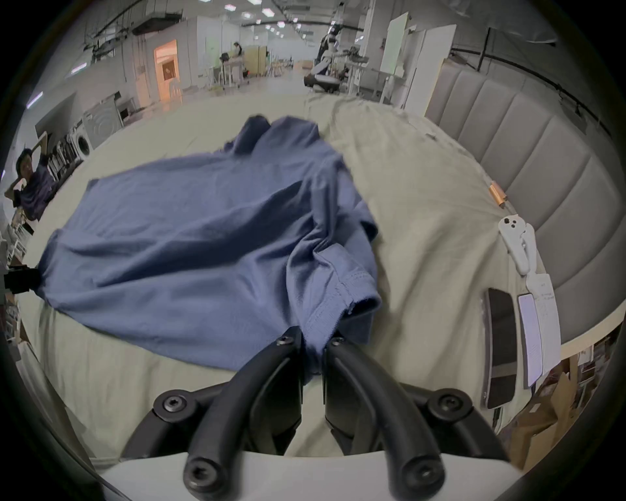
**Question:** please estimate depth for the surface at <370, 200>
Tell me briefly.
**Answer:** 23.6cm or so.

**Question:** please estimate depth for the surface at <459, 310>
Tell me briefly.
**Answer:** 15.9cm or so.

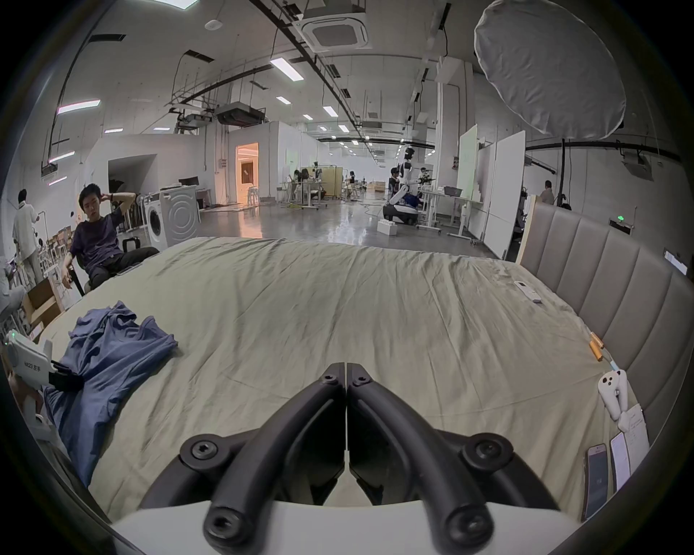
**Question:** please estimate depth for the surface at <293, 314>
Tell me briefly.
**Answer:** 45.2cm or so.

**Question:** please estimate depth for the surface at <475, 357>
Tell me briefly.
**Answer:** 33.9cm or so.

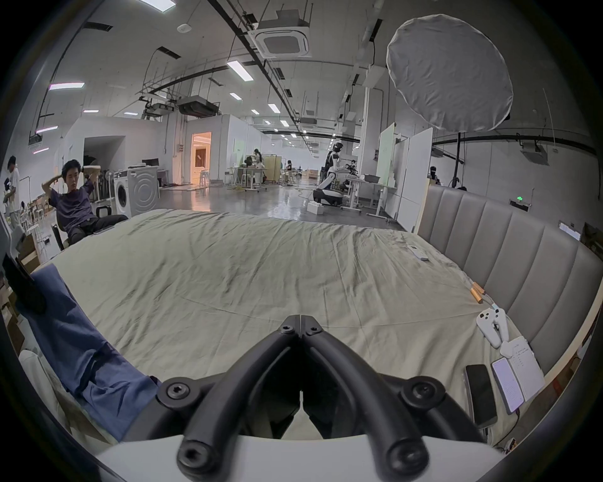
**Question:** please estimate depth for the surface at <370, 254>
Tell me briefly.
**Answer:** 68.3cm or so.

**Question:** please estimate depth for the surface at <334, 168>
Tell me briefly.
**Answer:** 379.0cm or so.

